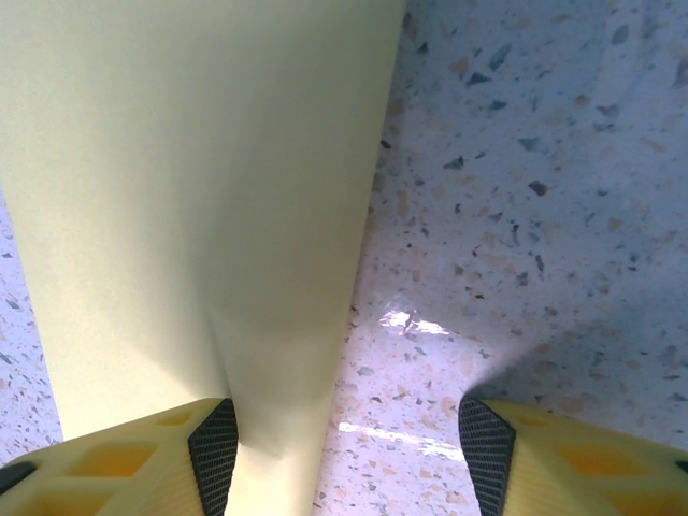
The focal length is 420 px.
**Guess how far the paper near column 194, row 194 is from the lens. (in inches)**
3.4 in

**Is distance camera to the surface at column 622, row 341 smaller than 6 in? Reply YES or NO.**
YES

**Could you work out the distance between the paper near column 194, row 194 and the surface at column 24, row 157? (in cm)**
4.5 cm

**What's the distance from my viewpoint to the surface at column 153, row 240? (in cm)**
9.4 cm

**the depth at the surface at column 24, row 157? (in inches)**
3.8 in

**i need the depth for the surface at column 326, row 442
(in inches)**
4.3 in

